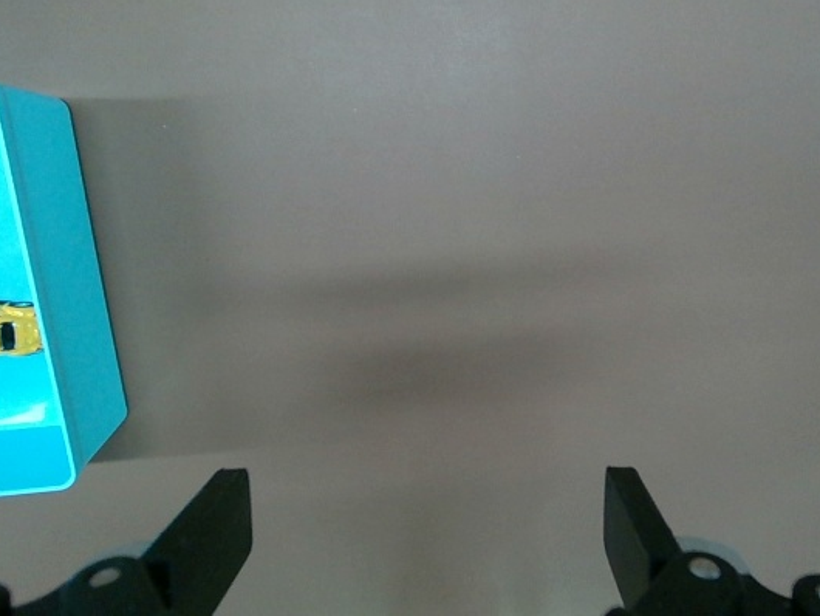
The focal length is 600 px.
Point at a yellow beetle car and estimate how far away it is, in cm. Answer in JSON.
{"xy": [3, 328], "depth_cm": 51.3}
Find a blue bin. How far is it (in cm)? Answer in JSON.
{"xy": [31, 186], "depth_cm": 44.9}
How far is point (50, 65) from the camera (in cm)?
51.0
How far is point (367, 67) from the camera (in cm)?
52.0
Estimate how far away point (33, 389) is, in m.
0.560
